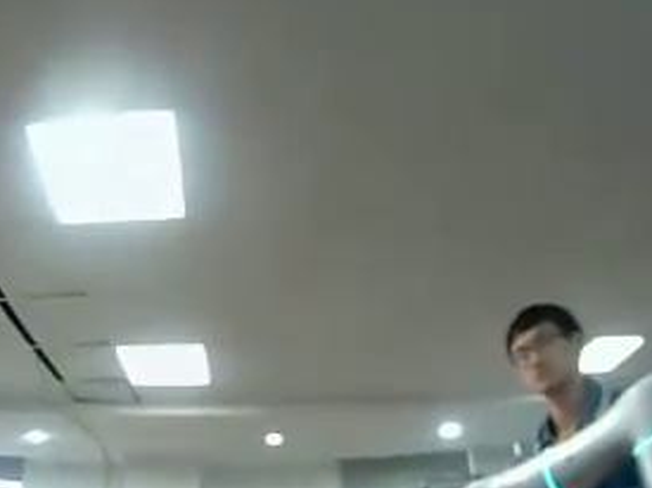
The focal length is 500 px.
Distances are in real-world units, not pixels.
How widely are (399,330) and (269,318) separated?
0.886 m

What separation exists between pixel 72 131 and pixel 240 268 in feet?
3.793

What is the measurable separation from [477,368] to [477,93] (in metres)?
2.666

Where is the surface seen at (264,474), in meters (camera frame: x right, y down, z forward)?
(-0.612, 2.420, 4.854)

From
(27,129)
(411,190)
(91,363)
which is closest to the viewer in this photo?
(27,129)

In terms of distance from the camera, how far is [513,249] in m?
2.651

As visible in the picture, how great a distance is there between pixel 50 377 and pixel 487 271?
3.128 meters

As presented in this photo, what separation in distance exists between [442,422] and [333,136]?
138.83 inches

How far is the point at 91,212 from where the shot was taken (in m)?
2.019

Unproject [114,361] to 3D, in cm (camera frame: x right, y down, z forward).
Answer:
(-144.2, 78.3, 315.8)

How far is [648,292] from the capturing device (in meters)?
3.188

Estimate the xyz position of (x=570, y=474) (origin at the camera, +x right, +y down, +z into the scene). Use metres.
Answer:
(0.396, 0.337, 0.660)

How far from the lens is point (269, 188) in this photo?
213.1 cm

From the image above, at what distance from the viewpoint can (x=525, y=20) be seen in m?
1.566

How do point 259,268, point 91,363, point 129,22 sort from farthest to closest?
point 91,363, point 259,268, point 129,22

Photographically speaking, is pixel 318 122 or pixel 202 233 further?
pixel 202 233

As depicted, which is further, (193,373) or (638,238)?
(193,373)

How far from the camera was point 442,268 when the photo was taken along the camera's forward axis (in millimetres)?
2741

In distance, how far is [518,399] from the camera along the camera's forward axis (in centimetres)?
439.3

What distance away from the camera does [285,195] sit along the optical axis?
7.162 feet

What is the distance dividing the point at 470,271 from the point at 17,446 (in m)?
4.731

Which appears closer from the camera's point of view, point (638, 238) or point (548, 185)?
point (548, 185)

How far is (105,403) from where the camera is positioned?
142.10 inches
